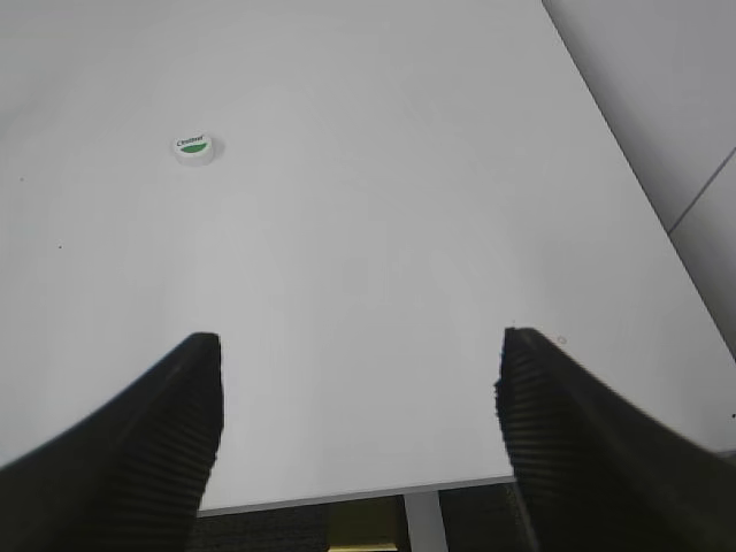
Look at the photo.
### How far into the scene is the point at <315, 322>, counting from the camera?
38.5 centimetres

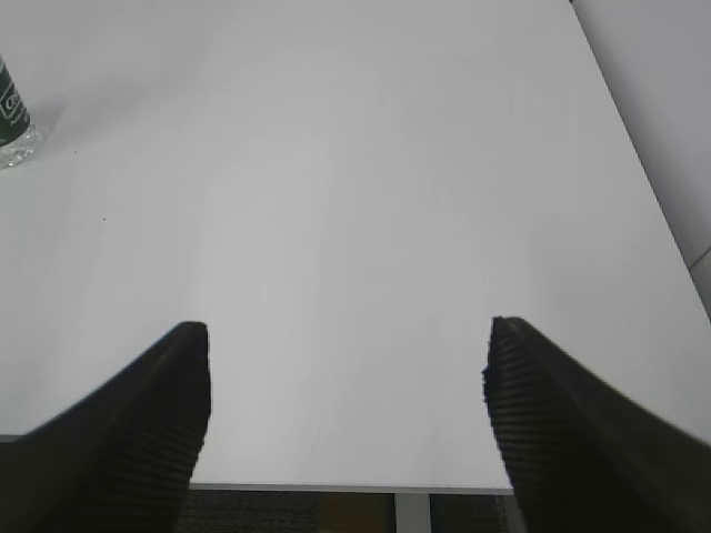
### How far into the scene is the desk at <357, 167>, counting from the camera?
48.1 centimetres

